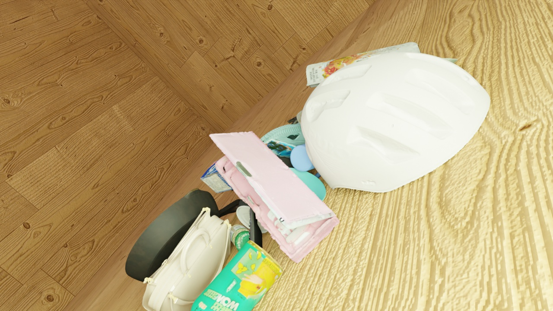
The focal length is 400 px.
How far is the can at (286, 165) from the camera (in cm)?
77.2
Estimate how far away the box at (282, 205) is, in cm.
59.4
